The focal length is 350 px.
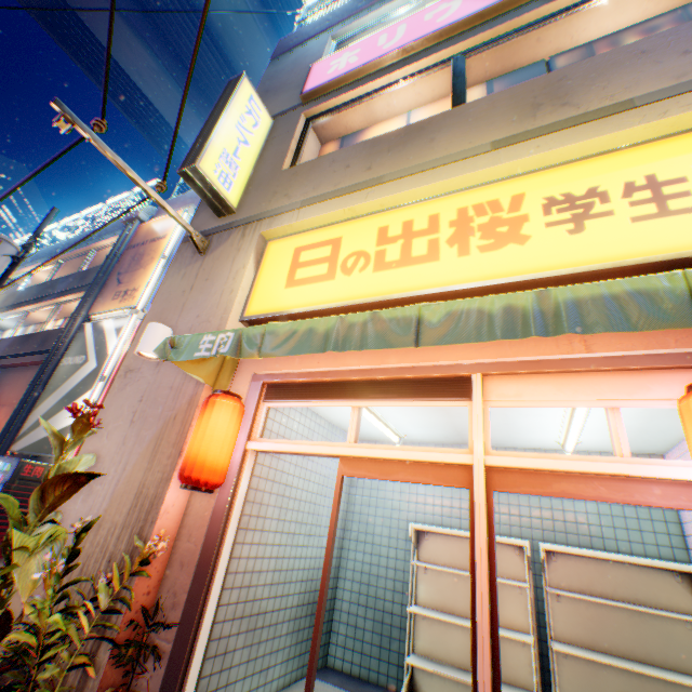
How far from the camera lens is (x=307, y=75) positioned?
6.79m

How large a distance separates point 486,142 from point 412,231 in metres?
1.31

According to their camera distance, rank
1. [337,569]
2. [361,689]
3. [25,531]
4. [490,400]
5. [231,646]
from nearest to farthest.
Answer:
[490,400], [25,531], [231,646], [361,689], [337,569]

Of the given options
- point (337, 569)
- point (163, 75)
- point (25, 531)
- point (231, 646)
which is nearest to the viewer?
point (25, 531)

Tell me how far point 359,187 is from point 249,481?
3.80 m

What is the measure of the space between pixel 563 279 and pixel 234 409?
333 cm

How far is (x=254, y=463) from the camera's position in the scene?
3768 mm

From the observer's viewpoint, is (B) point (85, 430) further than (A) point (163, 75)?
No

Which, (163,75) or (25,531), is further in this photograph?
(163,75)

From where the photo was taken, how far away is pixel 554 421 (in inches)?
161

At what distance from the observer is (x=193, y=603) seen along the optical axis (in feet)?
10.0

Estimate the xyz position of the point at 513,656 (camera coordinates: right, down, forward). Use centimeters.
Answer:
(200, 372, 414)

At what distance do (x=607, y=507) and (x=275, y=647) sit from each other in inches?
178

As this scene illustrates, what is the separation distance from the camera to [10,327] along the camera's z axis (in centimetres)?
1828

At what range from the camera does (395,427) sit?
17.4 feet

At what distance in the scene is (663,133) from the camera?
3143mm

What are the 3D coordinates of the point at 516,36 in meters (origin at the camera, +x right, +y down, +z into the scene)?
(2.42, -4.41, 4.92)

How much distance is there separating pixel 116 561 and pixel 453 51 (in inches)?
302

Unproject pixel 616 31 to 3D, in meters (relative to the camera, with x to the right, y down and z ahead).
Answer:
(3.72, -4.31, 4.75)

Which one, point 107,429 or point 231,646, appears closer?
point 231,646

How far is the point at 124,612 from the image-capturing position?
2990mm

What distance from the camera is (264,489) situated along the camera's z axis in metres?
4.12

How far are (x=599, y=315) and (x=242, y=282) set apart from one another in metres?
3.96
